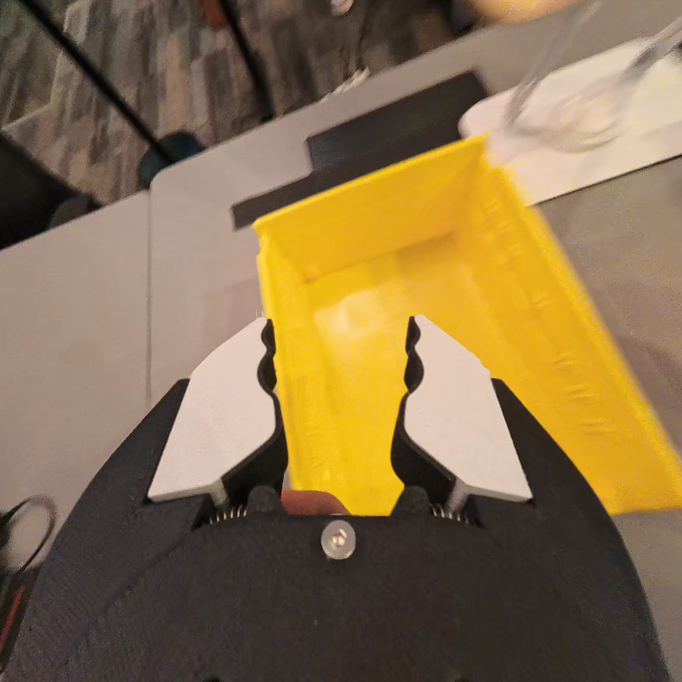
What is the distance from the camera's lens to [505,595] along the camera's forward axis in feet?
0.14

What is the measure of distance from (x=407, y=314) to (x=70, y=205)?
0.81 m

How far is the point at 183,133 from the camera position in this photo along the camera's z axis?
150.3cm

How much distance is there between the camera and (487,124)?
356 millimetres

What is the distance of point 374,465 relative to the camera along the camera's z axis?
0.28 metres

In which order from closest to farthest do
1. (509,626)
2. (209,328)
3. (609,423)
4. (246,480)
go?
(509,626), (246,480), (609,423), (209,328)

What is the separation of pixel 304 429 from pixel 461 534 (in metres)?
0.18

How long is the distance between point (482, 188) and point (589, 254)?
13.9 centimetres

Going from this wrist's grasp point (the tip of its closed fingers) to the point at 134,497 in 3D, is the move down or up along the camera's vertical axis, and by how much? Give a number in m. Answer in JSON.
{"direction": "down", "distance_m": 0.042}

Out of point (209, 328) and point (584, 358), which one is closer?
point (584, 358)

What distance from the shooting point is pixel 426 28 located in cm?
144.1

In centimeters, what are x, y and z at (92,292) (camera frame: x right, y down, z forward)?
(-39.0, -7.6, 45.0)

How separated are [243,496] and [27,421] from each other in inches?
21.55

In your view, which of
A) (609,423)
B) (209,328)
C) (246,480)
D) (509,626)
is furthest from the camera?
(209,328)

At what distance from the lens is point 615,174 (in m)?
0.30

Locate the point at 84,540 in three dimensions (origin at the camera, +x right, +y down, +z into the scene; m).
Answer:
(-0.047, 0.036, 0.052)

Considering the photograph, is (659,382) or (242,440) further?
(659,382)

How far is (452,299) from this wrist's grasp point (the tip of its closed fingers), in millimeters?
206

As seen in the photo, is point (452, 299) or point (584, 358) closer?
point (584, 358)

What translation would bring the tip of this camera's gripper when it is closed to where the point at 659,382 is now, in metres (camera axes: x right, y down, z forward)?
(0.274, 0.046, 0.103)

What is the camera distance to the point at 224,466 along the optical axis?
0.06 metres

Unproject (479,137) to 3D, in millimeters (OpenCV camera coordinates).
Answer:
(113, -166, 234)

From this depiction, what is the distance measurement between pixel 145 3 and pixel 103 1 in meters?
0.57

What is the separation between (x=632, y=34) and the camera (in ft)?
1.15

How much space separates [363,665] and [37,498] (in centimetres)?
53.4

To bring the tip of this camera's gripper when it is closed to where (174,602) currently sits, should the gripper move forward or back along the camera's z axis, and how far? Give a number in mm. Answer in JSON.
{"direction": "back", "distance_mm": 101}

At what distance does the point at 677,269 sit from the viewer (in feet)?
0.88
